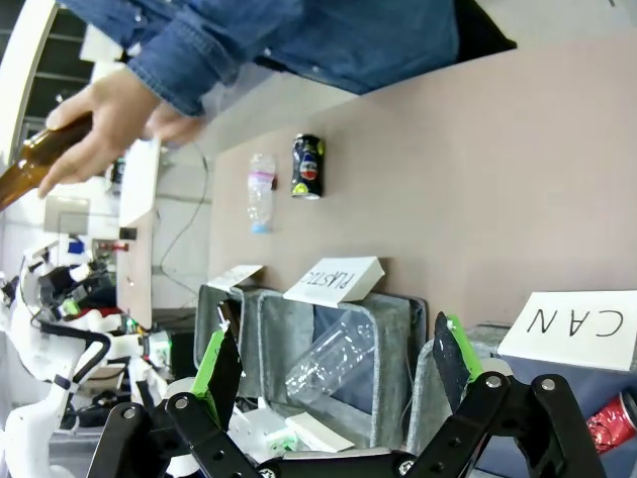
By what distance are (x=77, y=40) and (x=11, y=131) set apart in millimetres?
1781

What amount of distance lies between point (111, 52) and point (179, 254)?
150.52 inches

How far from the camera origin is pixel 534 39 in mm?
1080

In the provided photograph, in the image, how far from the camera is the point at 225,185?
1.004m

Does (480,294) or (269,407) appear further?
(269,407)

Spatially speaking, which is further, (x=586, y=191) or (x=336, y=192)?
(x=336, y=192)

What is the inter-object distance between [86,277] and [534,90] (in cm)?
78.0

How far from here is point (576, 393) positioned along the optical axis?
0.296 m

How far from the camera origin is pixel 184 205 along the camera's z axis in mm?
2971

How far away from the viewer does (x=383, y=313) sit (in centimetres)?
43.0

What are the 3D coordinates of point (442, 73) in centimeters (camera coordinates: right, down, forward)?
(17.4, -23.5, 46.5)

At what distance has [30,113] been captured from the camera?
423.2cm

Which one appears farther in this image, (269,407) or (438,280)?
(269,407)

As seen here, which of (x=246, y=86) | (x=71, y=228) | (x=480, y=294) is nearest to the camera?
(x=480, y=294)

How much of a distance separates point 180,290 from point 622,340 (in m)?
3.083

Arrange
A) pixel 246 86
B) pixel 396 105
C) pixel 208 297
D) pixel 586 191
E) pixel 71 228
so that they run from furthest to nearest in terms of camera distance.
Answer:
pixel 71 228 > pixel 246 86 > pixel 208 297 > pixel 396 105 > pixel 586 191

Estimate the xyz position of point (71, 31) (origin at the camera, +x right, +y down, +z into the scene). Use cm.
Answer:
(-398.2, -335.9, 429.3)

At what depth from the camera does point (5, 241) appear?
13.277ft

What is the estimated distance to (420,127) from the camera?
0.497m

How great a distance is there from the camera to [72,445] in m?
2.827

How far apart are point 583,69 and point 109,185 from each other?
5.851 meters

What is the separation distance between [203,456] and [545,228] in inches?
15.60

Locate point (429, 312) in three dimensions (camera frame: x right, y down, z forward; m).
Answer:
(0.148, 0.098, 0.472)
